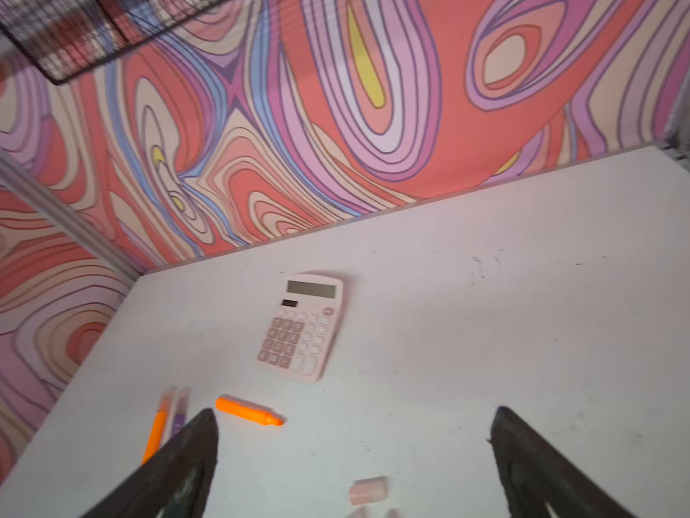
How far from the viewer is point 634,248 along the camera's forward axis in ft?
1.18

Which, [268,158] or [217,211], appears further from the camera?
[217,211]

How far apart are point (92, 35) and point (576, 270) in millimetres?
756

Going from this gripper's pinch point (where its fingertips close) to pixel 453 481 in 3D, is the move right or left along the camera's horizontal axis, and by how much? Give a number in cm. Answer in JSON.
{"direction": "right", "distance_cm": 10.6}

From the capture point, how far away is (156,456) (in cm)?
7.5

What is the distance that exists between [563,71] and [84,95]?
79.1 centimetres

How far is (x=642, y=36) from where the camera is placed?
1.285ft

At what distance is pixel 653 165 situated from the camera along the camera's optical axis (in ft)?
1.40

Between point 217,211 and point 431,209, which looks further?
point 217,211

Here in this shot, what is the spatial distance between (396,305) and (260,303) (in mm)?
259

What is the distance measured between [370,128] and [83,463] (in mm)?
685

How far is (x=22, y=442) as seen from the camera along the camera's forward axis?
561 millimetres

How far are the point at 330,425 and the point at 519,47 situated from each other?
553 mm

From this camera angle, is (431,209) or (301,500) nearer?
(301,500)

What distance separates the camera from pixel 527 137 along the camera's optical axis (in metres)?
0.49

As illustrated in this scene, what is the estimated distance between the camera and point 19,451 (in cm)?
55.5

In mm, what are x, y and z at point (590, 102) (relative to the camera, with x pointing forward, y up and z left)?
(449, 232, -388)

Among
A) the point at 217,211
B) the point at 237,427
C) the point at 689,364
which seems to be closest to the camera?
the point at 689,364

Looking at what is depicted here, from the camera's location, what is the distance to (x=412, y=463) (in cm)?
30.2

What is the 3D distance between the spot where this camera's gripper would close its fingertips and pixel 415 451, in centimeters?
26.7

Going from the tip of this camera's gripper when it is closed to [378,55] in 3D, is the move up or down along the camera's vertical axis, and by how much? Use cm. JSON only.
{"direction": "up", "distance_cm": 34.0}

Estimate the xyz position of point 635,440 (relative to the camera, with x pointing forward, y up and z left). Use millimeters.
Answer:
(254, -152, -259)

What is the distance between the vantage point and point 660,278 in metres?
0.33

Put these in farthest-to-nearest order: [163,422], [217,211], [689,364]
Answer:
[217,211] > [163,422] > [689,364]

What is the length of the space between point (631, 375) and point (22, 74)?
0.95 m

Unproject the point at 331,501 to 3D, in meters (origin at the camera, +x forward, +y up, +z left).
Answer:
(0.308, -0.241, 0.014)

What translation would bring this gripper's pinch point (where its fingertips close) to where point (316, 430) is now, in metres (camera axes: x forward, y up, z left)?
(0.266, -0.148, 0.036)
